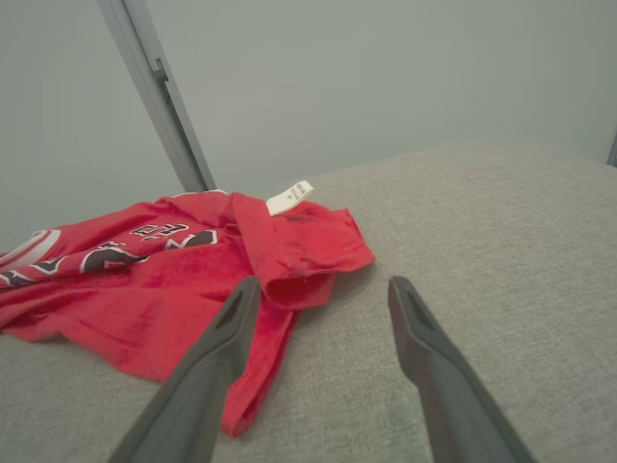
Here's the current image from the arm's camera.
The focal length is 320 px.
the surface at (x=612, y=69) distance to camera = 0.626 m
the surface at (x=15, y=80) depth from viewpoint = 0.543 m
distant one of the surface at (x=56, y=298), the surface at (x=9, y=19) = The surface at (x=9, y=19)
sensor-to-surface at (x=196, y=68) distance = 0.570 m
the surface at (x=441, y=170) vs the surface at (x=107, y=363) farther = The surface at (x=441, y=170)
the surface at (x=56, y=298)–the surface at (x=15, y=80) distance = 0.559 m
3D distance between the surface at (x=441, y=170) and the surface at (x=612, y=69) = 0.632 m
